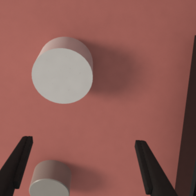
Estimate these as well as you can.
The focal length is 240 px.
depth diff pixel column 122, row 180 - pixel column 48, row 89: 3.3 in.
the cylinder at column 50, row 179 depth: 8.5 in.
nearer the camera, pixel column 104, row 57 or pixel column 163, row 154: Pixel column 104, row 57.
